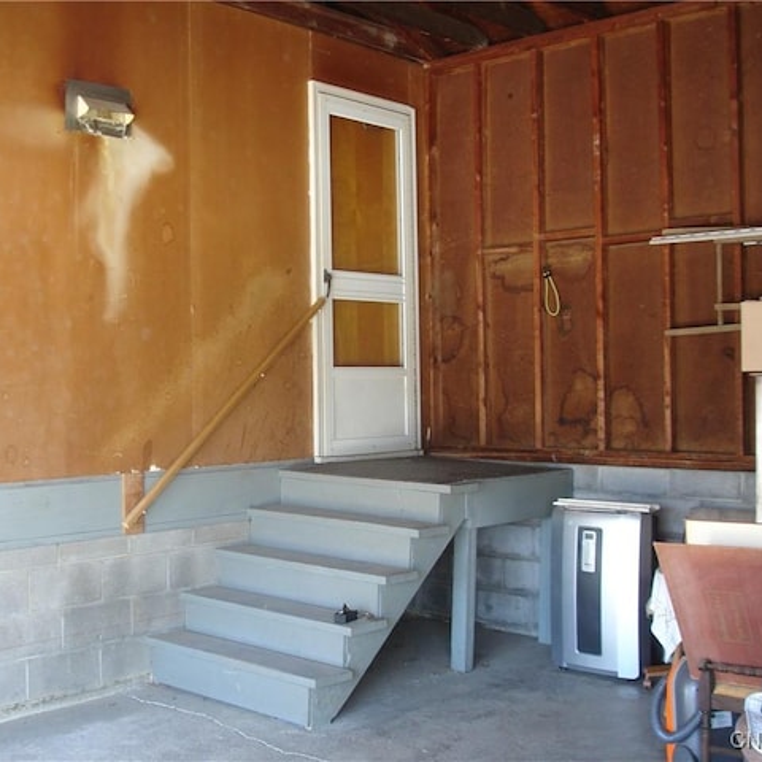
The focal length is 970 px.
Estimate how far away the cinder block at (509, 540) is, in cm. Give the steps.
Edge pixels: (478, 538), (540, 541)
Real size: about 38.1 cm
Size in the image = sqrt((540 - 478)^2 + (541 - 538)^2) = 62 px
Distance = focal length * real size / size in the image = 970 * 38.1 / 62 = 596.1 cm
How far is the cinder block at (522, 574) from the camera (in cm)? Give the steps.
Edge pixels: (500, 570), (539, 569)
Real size: about 24.4 cm
Size in the image = sqrt((539 - 500)^2 + (570 - 569)^2) = 39 px
Distance = focal length * real size / size in the image = 970 * 24.4 / 39 = 606.9 cm
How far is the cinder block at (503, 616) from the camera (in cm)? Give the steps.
Edge pixels: (476, 613), (538, 613)
Real size: about 37.9 cm
Size in the image = 538 - 476 = 62 px
Distance = focal length * real size / size in the image = 970 * 37.9 / 62 = 593.0 cm
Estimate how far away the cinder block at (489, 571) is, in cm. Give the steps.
Edge pixels: (489, 555), (489, 587)
Real size: about 20.3 cm
Size in the image = 587 - 555 = 32 px
Distance = focal length * real size / size in the image = 970 * 20.3 / 32 = 615.3 cm
